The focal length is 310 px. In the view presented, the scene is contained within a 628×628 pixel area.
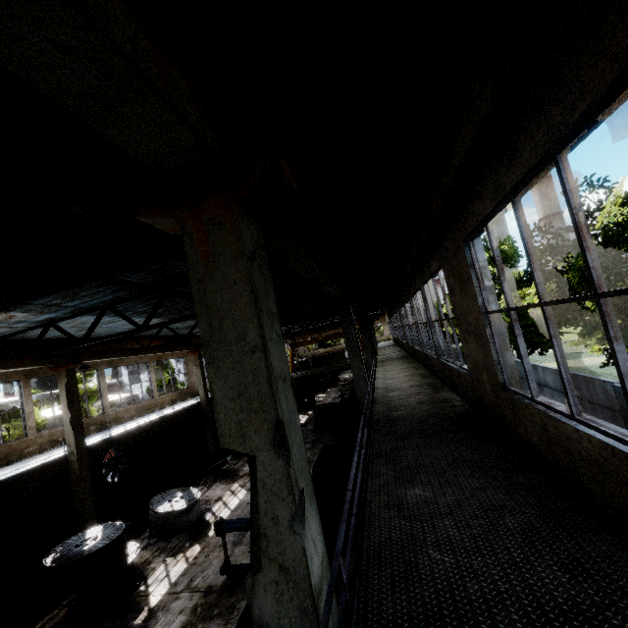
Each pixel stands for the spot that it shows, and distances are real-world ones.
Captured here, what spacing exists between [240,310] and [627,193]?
1661 cm

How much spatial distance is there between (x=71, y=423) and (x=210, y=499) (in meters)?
7.19

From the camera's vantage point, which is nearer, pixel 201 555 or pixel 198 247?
pixel 198 247

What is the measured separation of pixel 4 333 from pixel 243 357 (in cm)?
1657

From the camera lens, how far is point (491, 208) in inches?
161

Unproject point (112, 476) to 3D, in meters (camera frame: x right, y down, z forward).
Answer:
(-11.33, 9.12, 17.64)

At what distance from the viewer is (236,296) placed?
2242 millimetres

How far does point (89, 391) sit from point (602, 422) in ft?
140

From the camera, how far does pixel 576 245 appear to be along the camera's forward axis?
36.2ft

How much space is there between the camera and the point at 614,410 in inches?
388

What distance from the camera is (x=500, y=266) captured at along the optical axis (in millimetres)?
4469

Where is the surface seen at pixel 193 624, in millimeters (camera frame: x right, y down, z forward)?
(-3098, 8005, 8094)

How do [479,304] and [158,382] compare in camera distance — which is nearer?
[479,304]

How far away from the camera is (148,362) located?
22.5 meters

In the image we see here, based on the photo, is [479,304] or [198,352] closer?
[479,304]

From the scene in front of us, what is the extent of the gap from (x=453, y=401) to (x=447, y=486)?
15.1 ft

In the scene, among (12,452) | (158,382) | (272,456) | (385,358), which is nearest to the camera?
(272,456)

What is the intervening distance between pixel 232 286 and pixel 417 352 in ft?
54.4

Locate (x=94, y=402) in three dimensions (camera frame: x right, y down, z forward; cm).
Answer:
(-2488, 1008, 3562)

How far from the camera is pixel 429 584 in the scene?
2.85 meters

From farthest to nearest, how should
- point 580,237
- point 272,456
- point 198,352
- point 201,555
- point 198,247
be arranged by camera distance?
point 198,352 → point 201,555 → point 580,237 → point 198,247 → point 272,456

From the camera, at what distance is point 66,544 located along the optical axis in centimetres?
1012

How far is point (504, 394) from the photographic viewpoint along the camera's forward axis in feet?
17.0
